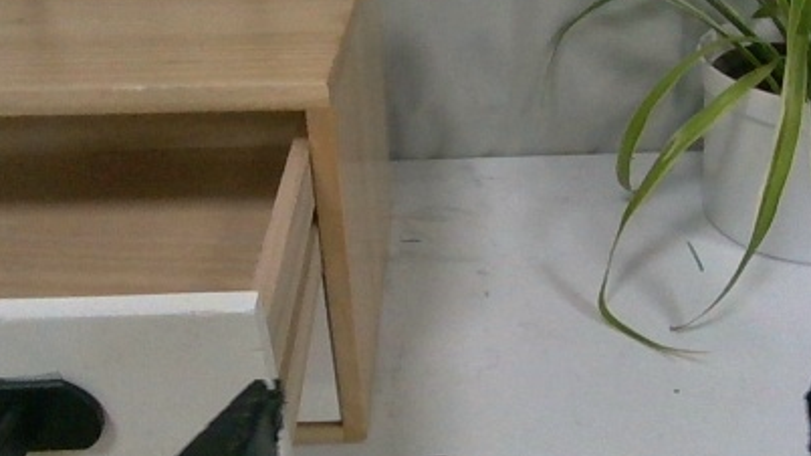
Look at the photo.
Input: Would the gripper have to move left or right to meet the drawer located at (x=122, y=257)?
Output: Left.
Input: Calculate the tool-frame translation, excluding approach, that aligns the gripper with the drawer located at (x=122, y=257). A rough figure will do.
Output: 156 millimetres to the left; 132 millimetres down.
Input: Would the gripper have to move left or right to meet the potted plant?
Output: Right.
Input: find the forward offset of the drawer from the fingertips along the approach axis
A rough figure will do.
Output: 225 millimetres.
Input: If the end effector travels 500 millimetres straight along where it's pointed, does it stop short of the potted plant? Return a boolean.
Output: False
